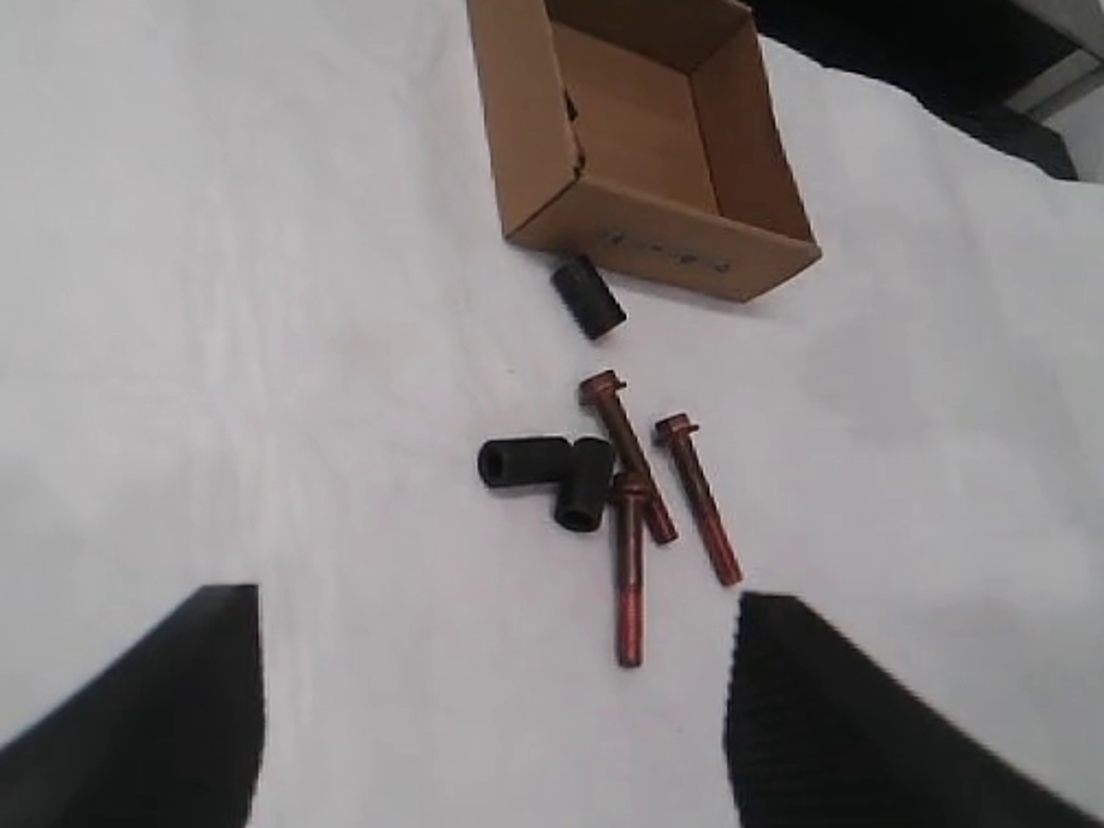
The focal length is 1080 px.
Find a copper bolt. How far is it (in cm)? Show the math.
Pixel: (601, 388)
Opposite edges: (594, 378), (676, 535)
Size in the image = sqrt((676 - 594)^2 + (535 - 378)^2) = 177 px
Real size ≈ 7.1 cm
Depth = focal length * real size / size in the image = 1080 * 7.1 / 177 = 43.3 cm
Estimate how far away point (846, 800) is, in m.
0.087
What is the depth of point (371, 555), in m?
0.357
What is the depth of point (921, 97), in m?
0.782
